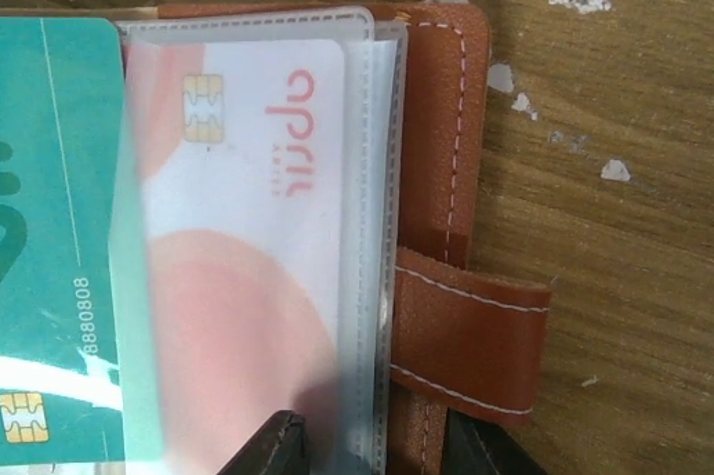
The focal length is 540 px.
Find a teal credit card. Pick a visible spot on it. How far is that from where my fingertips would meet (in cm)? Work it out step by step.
Where the fingertips would meet: at (379, 440), depth ~ 9.6 cm
Teal credit card: at (25, 87), depth ~ 9.1 cm
Forward = object depth - fingertip depth = 9.1 - 9.6 = -0.5 cm
Right of the fingertips ~ -6.0 cm
Down from the fingertips ~ -6.1 cm
Total distance = sqrt(forward**2 + right**2 + down**2) = sqrt((-0.5)**2 + (-6.0)**2 + (-6.1)**2) = 8.6 cm
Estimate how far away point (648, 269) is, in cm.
8.4
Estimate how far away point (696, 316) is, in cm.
8.3
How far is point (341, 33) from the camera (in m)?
0.079
